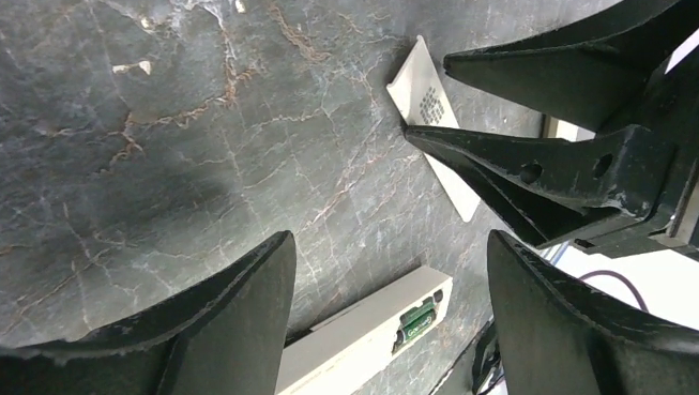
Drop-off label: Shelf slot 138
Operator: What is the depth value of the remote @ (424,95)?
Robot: 0.214 m.
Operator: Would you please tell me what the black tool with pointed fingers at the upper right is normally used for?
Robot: It is normally used for gripping and holding objects.
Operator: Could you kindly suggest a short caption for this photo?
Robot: Robot grippers working over a marbled surface
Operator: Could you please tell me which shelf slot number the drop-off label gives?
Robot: Slot 138
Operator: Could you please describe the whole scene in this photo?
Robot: A grey, marble-patterned surface with pale and brownish veins fills most of the view. A black gripper at the upper right is at a thin, pale piece with a patch of small dark dots, and a long off-white device with an open compartment showing something green lies near the bottom. Two dark fingers of the camera's own gripper reach in from the bottom edge.
